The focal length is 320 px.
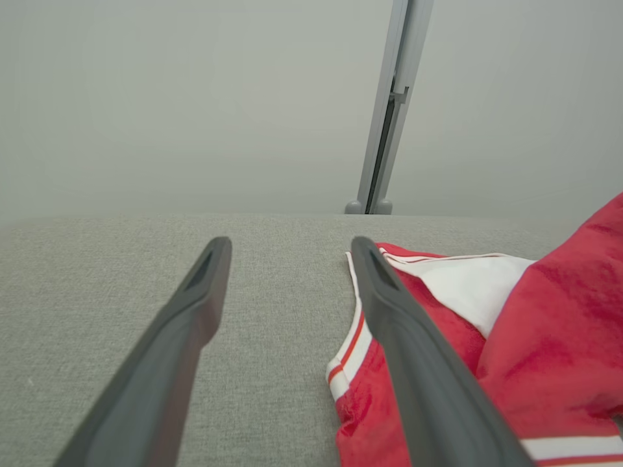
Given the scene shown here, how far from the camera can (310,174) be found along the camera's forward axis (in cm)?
71.7

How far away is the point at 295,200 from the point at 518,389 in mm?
612

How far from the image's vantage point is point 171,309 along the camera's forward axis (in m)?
0.08

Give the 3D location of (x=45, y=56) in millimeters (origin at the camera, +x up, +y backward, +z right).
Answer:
(309, -512, -464)

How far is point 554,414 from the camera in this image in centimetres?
17.1

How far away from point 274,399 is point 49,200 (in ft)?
2.34

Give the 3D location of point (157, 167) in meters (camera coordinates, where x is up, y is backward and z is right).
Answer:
(0.137, -0.647, -0.322)

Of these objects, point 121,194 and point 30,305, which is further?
point 121,194

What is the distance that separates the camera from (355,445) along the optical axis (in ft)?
0.50

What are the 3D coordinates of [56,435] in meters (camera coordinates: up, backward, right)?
(-0.109, -0.163, -0.137)

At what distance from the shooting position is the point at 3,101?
0.53m

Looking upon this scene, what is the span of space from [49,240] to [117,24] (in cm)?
41.5

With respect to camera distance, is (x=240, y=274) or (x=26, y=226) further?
(x=26, y=226)

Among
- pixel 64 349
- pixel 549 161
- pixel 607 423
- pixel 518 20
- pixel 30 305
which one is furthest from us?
pixel 549 161

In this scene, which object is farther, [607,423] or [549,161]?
[549,161]

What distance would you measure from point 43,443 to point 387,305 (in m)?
0.20

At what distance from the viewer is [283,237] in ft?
1.18

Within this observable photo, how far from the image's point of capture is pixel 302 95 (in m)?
0.63

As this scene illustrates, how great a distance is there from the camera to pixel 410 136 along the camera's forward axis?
0.72 m

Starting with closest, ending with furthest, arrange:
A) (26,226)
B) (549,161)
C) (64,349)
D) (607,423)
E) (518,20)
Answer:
(607,423) < (64,349) < (26,226) < (518,20) < (549,161)

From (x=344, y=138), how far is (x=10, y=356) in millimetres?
630

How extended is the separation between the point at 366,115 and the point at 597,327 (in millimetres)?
560

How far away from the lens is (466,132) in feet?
2.42
